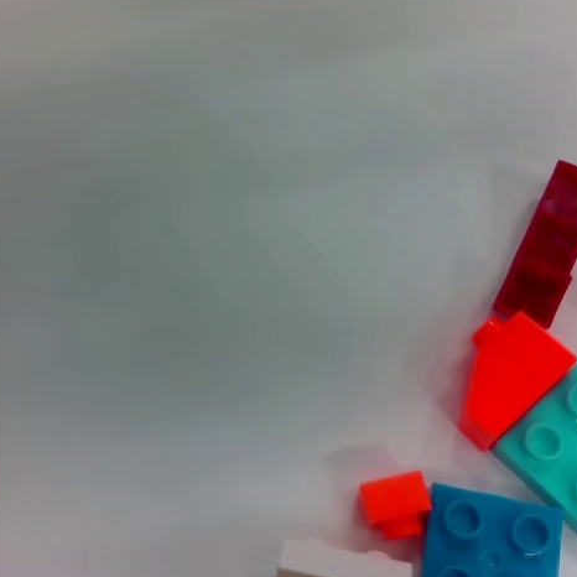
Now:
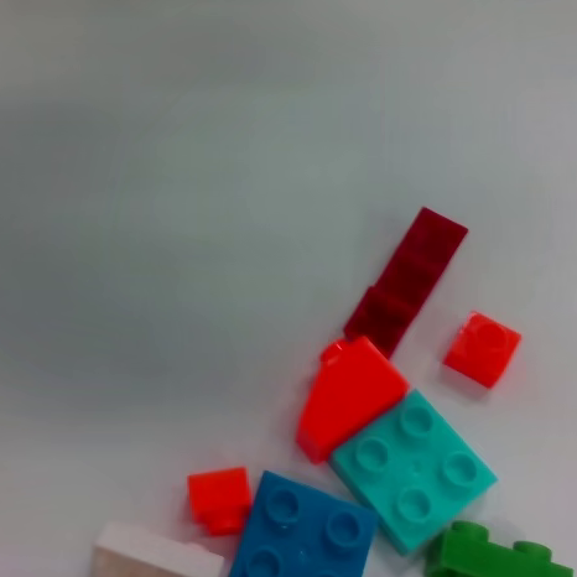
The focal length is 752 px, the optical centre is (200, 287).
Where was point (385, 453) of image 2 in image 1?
[557, 440]
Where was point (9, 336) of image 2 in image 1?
[142, 355]
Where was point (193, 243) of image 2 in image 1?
[311, 231]
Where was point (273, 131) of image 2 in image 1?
[375, 94]
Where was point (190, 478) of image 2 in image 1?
[360, 488]
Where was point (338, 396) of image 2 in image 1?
[501, 382]
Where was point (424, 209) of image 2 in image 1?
[560, 163]
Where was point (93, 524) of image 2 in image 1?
[264, 539]
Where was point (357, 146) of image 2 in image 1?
[470, 97]
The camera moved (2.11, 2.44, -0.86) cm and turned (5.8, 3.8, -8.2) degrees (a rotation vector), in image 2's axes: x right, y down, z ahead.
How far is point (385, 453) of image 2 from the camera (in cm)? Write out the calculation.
Match in image 1: (557, 440)
Lens distortion: small
Corrected for the turn = (557, 440) rotated by (-5.8, -3.8, 8.2) degrees = (477, 562)
Parallax in y = 562 - 453 = 109 px
Pixels from centre = 562 - 287 = 275 px
Depth = (focal length * move down - pixels from centre * move ahead) / parallax = (752 * 2.44 - 275 * (-0.86)) / 109 = (1834.88 - (-236.5)) / 109 = 2071.38 / 109 = 19.0 cm
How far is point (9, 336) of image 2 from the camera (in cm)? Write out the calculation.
Match in image 1: (142, 355)
Lens distortion: small
Corrected for the turn = (142, 355) rotated by (-5.8, -3.8, 8.2) degrees = (76, 420)
Parallax in y = 420 - 336 = 84 px
Pixels from centre = 420 - 287 = 133 px
Depth = (focal length * move down - pixels from centre * move ahead) / parallax = (752 * 2.44 - 133 * (-0.86)) / 84 = (1834.88 - (-114.38)) / 84 = 1949.26 / 84 = 23.2 cm
